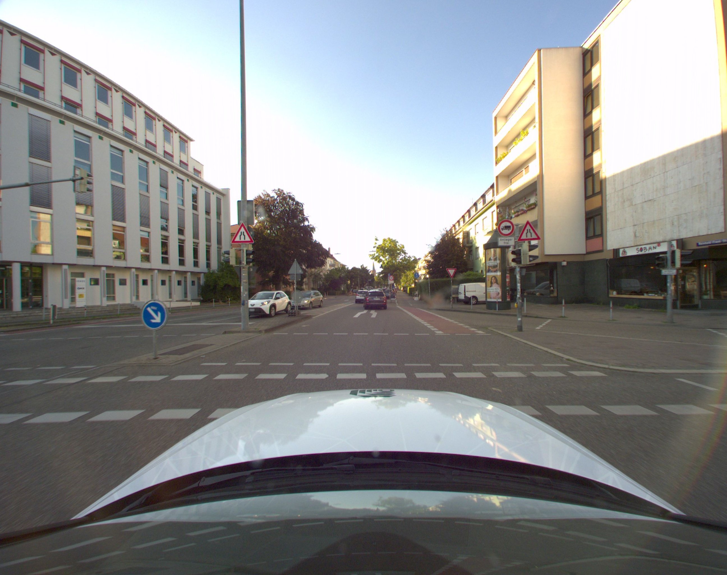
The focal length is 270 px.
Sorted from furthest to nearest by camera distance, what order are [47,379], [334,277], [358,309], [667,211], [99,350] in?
[334,277]
[358,309]
[667,211]
[99,350]
[47,379]

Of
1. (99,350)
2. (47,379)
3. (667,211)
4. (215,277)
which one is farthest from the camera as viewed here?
(215,277)

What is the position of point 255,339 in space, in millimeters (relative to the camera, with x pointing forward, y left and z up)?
(8537, 3564, -1670)

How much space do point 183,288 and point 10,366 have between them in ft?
108

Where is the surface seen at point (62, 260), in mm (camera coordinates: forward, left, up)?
(21802, 24540, 1997)

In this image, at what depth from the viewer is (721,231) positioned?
1172 centimetres

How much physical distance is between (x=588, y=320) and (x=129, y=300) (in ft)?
124

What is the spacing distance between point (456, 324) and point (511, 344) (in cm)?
432

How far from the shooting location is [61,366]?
5.78m

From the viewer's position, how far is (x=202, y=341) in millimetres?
8448

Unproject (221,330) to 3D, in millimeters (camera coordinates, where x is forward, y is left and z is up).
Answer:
(10879, 5867, -1764)

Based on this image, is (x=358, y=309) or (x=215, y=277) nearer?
(x=358, y=309)

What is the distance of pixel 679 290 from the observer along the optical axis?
16.0m

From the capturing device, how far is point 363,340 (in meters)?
8.13

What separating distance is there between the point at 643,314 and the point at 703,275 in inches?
156

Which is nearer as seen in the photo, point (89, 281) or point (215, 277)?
point (89, 281)

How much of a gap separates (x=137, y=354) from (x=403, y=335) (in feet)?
24.0

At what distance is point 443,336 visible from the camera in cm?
900

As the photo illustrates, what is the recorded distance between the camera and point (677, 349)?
6.60 m

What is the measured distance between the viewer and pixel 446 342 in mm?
7862

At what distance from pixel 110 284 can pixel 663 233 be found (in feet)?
137

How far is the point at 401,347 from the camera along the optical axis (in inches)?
281

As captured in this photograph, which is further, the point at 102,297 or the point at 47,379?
the point at 102,297
